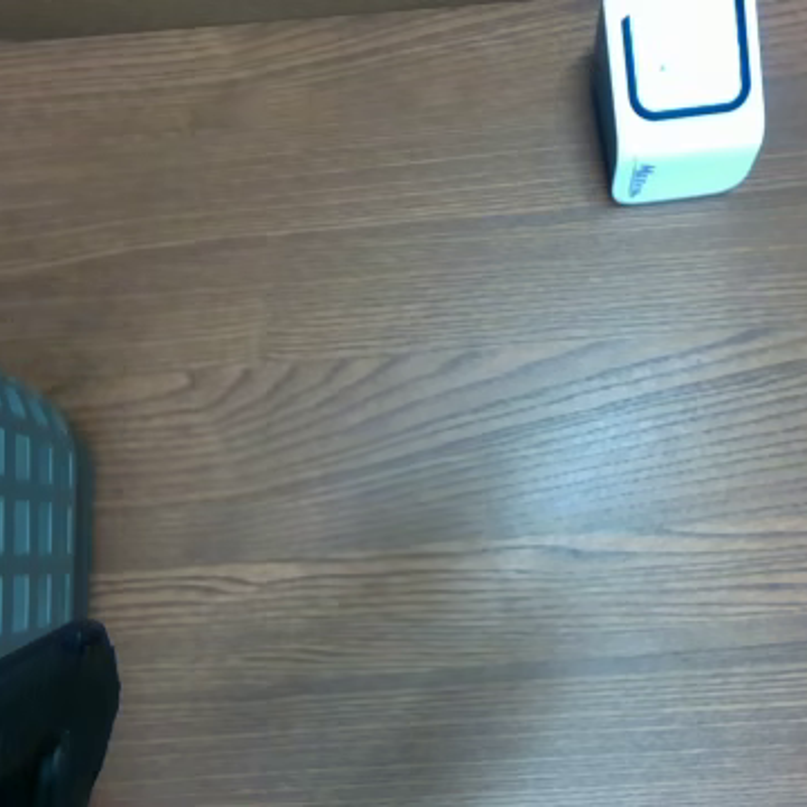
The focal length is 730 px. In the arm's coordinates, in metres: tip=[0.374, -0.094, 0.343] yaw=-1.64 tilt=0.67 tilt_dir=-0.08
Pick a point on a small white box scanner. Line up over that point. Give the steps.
Small white box scanner: pixel (678, 45)
Going straight down, the gripper lands at: (478, 588)
Error right in the image ≈ 0.113 m
Error up in the image ≈ 0.313 m
Image right, in the arm's axes = (cos(yaw), sin(yaw)) = (cos(-1.64), sin(-1.64)) = (-0.069, -0.998)
Image up, in the arm's axes = (-sin(yaw), cos(yaw)) = (0.998, -0.069)
Move = error right × image right + error up × image up = 0.113 × (-0.069, -0.998) + 0.313 × (0.998, -0.069) = (0.305, -0.134) m
Target = tip + move = (0.374, -0.094) + (0.305, -0.134) = (0.679, -0.228) m
Length of the move = √(0.305² + (-0.134)²) = 0.333 m
Lined up already (within 0.02 m)? 0.333 ≥ 0.02, so no
